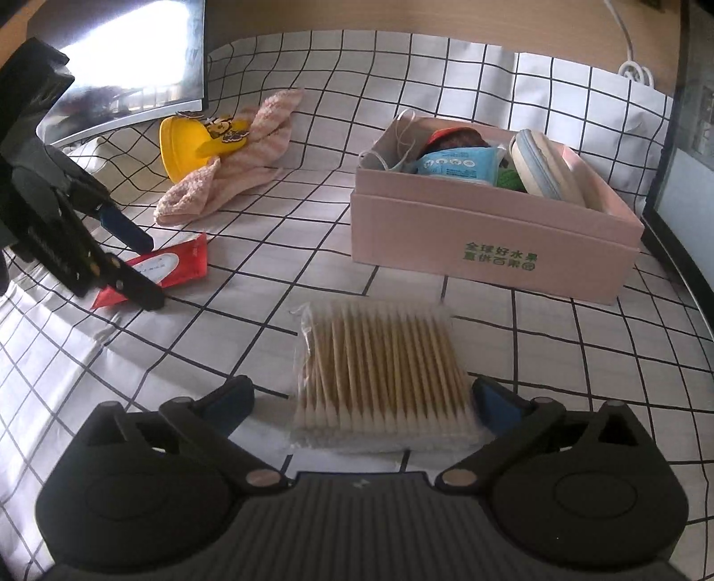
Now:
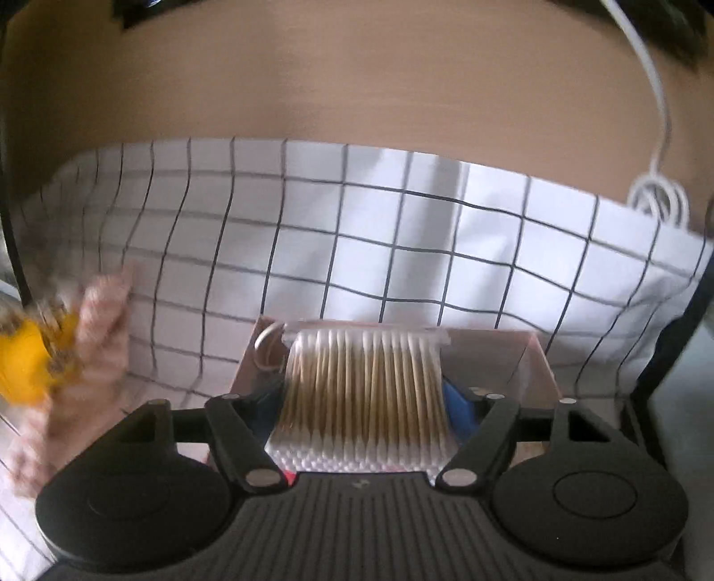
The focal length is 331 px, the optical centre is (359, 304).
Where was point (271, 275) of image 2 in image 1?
[400, 104]
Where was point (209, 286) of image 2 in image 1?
[356, 108]
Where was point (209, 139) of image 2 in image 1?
[358, 31]
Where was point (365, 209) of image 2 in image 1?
[460, 73]
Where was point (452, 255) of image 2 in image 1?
[512, 103]
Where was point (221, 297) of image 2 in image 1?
[365, 115]
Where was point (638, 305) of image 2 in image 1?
[632, 136]
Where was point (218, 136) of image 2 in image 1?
[365, 29]
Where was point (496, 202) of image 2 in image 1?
[536, 71]
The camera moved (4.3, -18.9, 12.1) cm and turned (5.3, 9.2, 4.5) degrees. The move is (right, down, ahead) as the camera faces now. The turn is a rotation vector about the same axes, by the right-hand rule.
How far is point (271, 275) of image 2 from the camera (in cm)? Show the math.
Match in image 1: (400, 104)
Lens distortion: too large to triangulate
Depth ≈ 25.3 cm
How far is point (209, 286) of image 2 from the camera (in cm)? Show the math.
Match in image 1: (356, 108)
Lens distortion: too large to triangulate
Depth ≈ 24.9 cm
